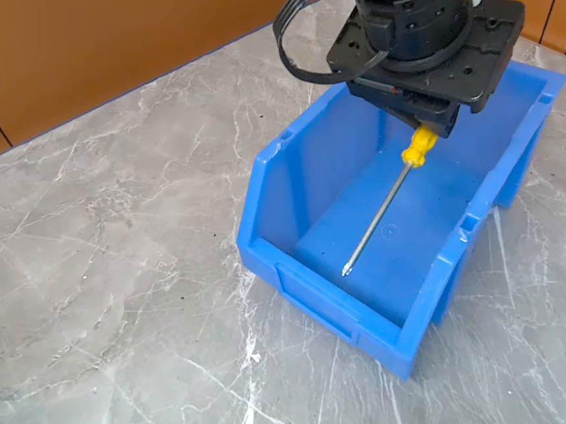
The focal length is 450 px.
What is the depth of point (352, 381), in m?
0.33
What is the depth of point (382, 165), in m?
0.47
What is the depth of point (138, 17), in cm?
62.4
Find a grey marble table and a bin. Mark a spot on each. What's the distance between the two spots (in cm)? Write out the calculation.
Grey marble table: at (146, 368), depth ≈ 35.4 cm
Bin: at (335, 315), depth ≈ 32.3 cm
Difference across the image ≈ 15.4 cm
Depth difference = 35.4 - 32.3 = 3.1 cm
Straight-line distance = sqrt(difference across the image^2 + depth difference^2) = sqrt(15.4^2 + 3.1^2) = 15.7 cm
